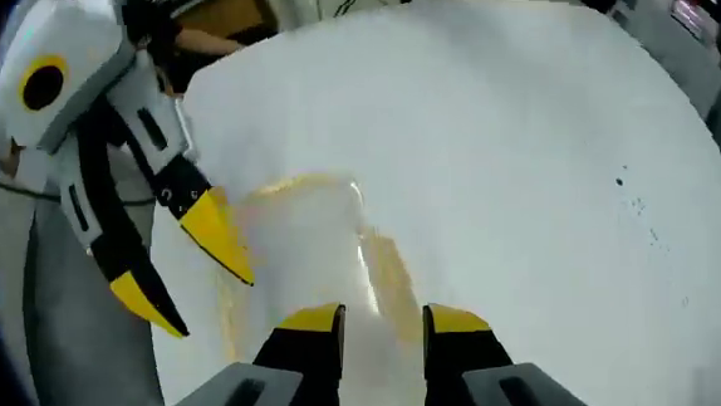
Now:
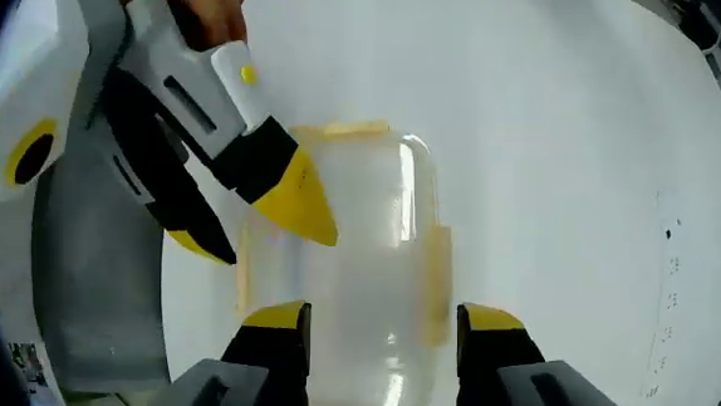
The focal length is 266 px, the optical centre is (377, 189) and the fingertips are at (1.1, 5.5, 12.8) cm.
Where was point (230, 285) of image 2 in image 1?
[219, 351]
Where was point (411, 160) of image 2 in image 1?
[348, 203]
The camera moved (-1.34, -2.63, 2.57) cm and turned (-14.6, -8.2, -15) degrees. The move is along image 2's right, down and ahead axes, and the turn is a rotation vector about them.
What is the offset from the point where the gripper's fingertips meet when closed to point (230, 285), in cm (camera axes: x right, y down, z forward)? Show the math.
Match in image 1: (219, 351)
Lens distortion: too large to triangulate
Estimated depth ~ 19.9 cm
Right of the camera ~ -13.1 cm
Down from the camera ~ 8.5 cm
Offset = (right, down, depth) - fingertips = (-13.1, 8.5, 19.9) - (1.1, 5.5, 12.8) = (-14.2, 3.0, 7.1) cm
Between the fingers? no
